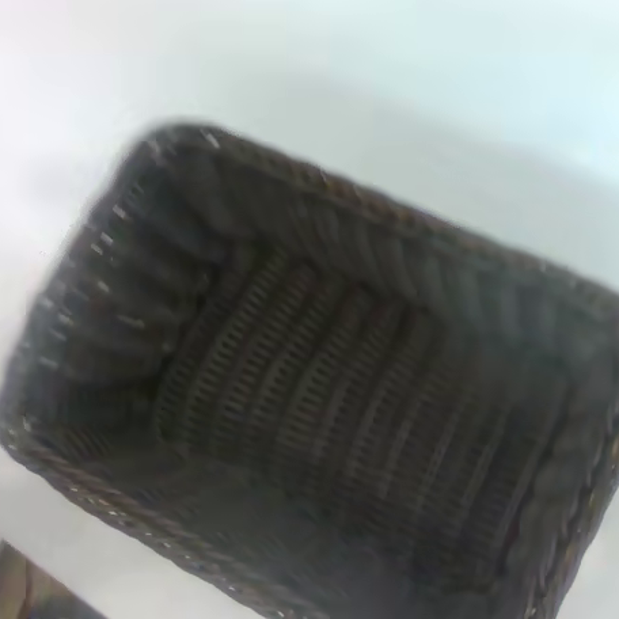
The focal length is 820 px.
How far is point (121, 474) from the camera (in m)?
0.439
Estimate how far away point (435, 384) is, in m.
0.503
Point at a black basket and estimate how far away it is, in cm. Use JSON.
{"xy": [334, 403], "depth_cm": 50.9}
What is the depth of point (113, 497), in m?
0.415
